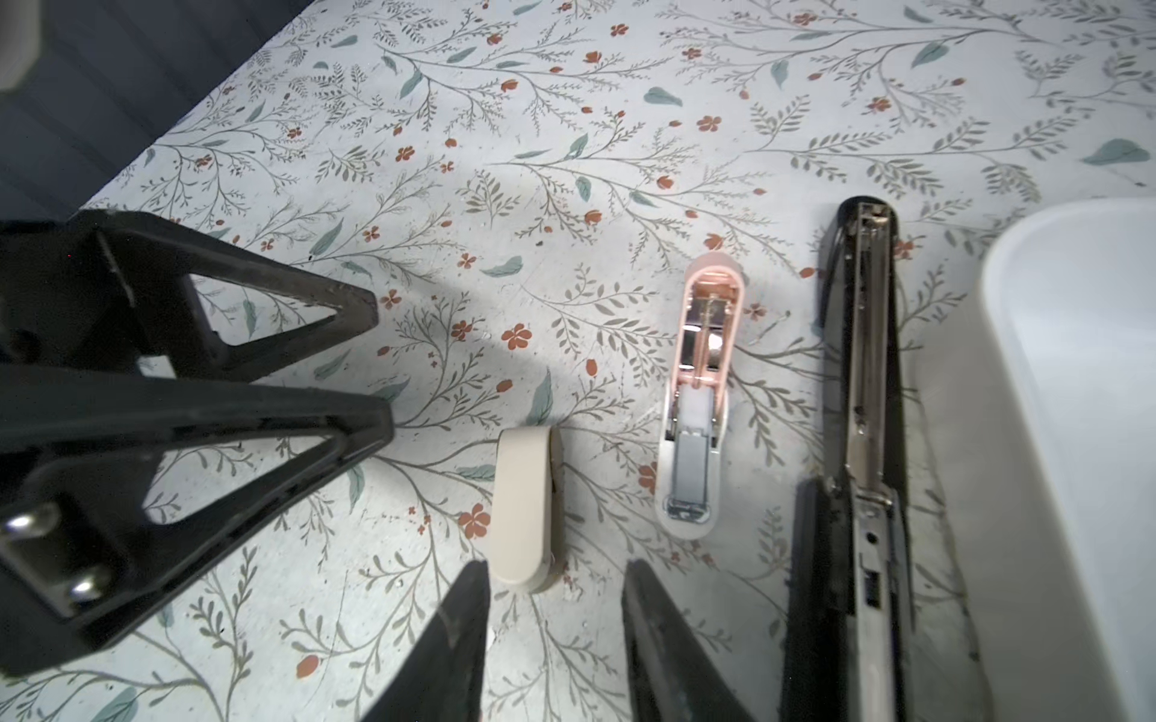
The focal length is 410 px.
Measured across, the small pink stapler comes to 3cm.
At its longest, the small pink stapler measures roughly 11cm.
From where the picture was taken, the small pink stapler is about 16cm away.
